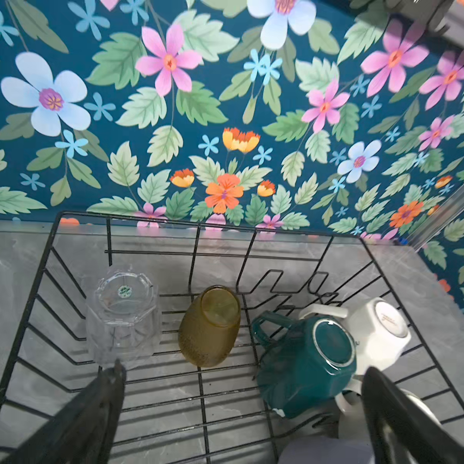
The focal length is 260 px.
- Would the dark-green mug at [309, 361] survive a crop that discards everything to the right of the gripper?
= no
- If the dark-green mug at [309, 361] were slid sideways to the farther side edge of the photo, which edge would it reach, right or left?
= left
